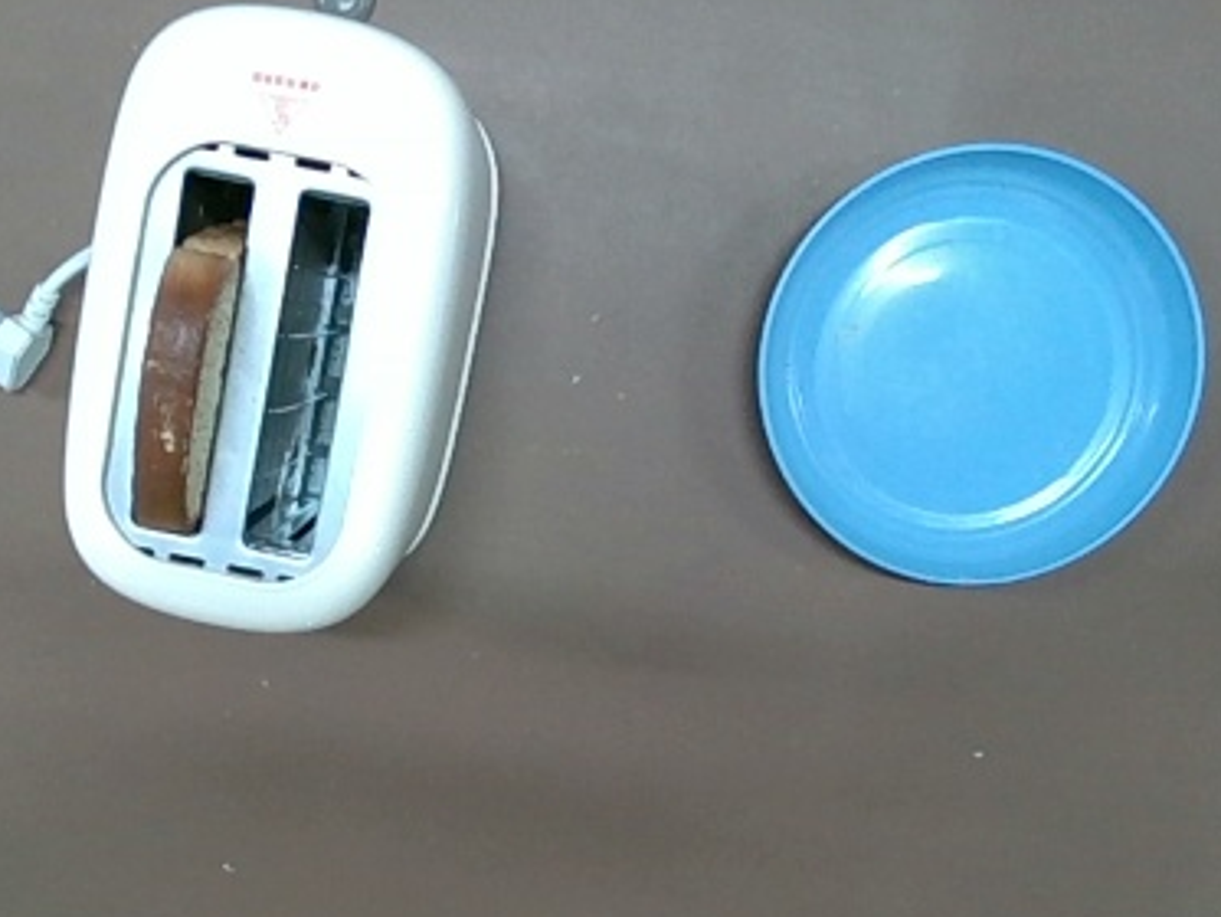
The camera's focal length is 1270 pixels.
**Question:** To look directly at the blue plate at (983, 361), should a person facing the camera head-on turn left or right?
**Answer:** left

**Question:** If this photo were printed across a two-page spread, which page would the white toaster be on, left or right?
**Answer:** left

